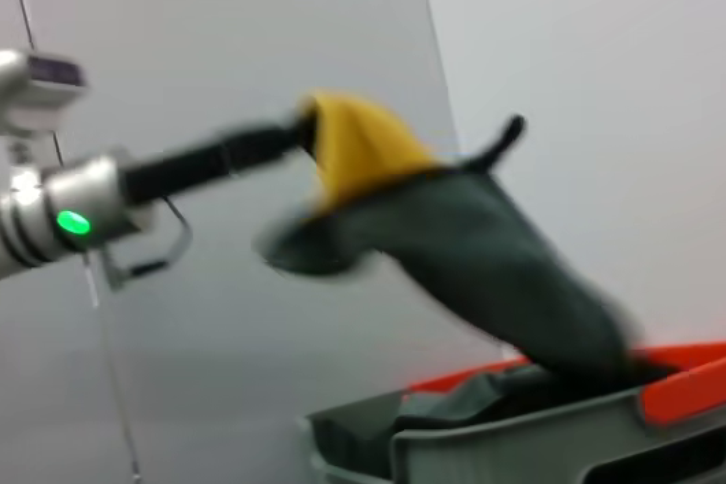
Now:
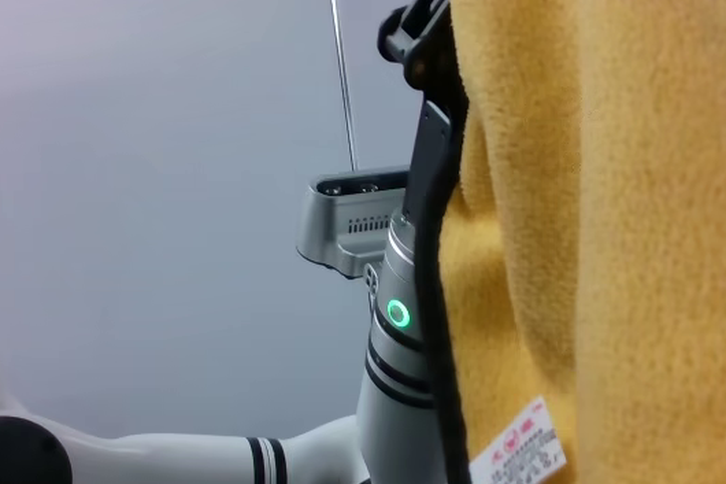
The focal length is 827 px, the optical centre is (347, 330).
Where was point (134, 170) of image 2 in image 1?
out of view
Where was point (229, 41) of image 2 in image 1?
out of view
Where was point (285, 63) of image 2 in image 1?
out of view
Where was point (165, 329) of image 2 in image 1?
out of view
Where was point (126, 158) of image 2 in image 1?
out of view
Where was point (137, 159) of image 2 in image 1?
out of view
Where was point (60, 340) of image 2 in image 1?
out of view
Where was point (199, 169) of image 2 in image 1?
out of view
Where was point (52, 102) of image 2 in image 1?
out of view
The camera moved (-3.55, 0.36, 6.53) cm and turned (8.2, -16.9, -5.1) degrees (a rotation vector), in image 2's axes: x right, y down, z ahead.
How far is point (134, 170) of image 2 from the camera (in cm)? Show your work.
Match in image 1: out of view, so can't triangulate
Estimated depth ~ 73.7 cm
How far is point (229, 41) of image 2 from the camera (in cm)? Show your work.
Match in image 1: out of view, so can't triangulate
Estimated depth ~ 76.5 cm
